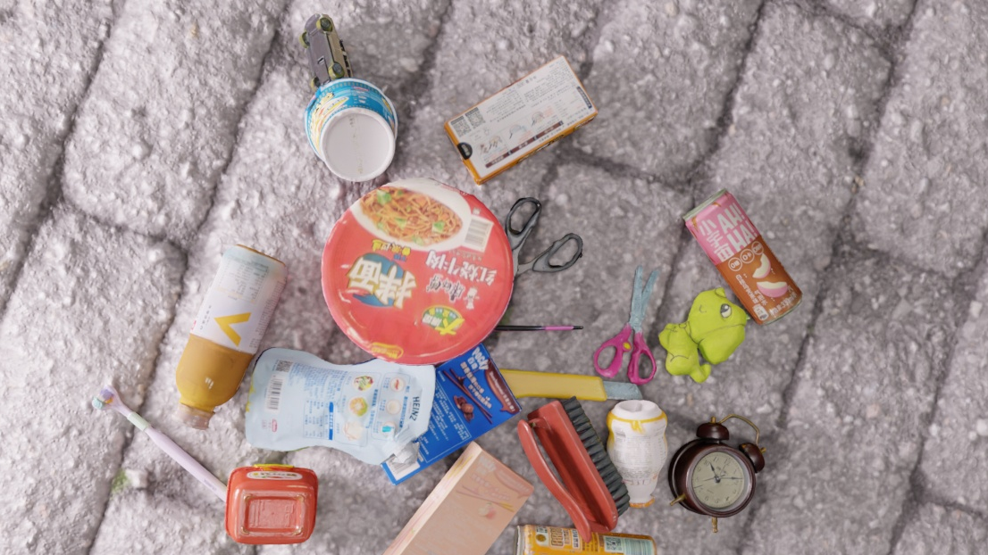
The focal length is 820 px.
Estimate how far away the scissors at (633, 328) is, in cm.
89.4
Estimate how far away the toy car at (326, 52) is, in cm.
86.8
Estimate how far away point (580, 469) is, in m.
0.82
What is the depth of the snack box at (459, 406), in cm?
86.0
